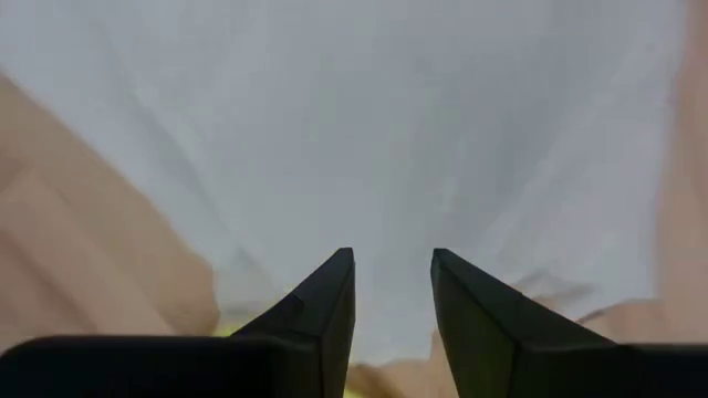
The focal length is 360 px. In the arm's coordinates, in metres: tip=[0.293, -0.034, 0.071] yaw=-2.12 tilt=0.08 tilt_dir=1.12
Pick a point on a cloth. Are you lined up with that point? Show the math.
Cloth: pixel (394, 128)
Going straight down, the gripper lands at: (390, 181)
Gap right in the image ≈ 0.001 m
Gap up in the image ≈ 0.027 m
Image right, in the arm's axes = (cos(yaw), sin(yaw)) = (cos(-2.12), sin(-2.12)) = (-0.522, -0.853)
Image up, in the arm's axes = (-sin(yaw), cos(yaw)) = (0.853, -0.522)
Move = gap right × image right + gap up × image up = 0.001 × (-0.522, -0.853) + 0.027 × (0.853, -0.522) = (0.023, -0.015) m
New position = tip + move = (0.293, -0.034) + (0.023, -0.015) = (0.316, -0.049) m
Length of the move = √(0.023² + (-0.015)²) = 0.027 m
Lined up (within 0.02 m)? 0.027 ≥ 0.02, so no
